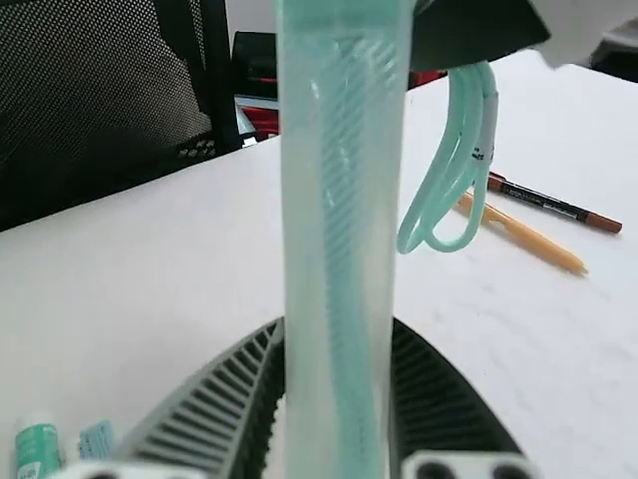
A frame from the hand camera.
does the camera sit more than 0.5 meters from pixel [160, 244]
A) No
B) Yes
A
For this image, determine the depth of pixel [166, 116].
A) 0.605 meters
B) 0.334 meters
A
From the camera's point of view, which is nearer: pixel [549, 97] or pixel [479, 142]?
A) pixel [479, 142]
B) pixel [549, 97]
A
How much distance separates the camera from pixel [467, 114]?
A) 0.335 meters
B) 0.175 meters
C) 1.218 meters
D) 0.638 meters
B
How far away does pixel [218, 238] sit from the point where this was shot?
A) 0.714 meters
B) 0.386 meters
B
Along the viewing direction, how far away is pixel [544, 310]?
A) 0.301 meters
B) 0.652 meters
A
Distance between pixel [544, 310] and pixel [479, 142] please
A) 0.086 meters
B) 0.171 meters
B
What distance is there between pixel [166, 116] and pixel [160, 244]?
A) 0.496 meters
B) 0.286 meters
B
